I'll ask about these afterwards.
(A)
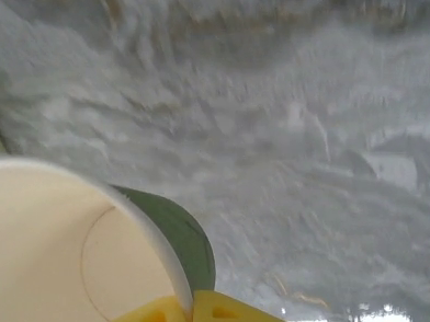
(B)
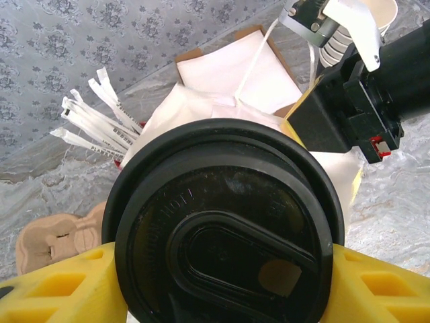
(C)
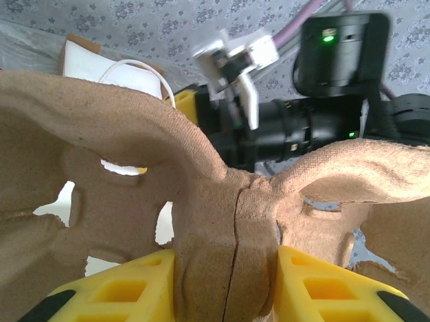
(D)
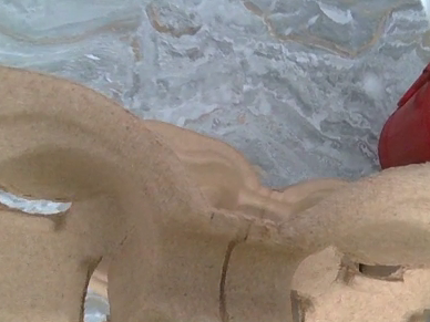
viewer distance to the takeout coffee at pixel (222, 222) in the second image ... 82 mm
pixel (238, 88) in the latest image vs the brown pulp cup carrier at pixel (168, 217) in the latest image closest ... the brown pulp cup carrier at pixel (168, 217) in the latest image
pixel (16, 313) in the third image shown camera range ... 97 mm
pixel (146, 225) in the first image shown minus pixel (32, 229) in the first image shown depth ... -54 mm
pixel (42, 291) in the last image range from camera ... 105 mm
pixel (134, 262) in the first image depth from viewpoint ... 171 mm
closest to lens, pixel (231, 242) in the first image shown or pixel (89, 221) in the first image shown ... pixel (89, 221) in the first image shown
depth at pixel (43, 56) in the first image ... 307 mm
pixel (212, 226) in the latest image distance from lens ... 78 mm
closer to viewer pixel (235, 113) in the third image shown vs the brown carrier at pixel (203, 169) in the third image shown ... the brown carrier at pixel (203, 169) in the third image shown
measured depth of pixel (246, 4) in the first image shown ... 286 mm
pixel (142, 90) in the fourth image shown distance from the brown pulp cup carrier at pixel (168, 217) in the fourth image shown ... 322 mm
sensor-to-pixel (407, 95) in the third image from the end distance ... 172 mm
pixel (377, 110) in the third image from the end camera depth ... 170 mm
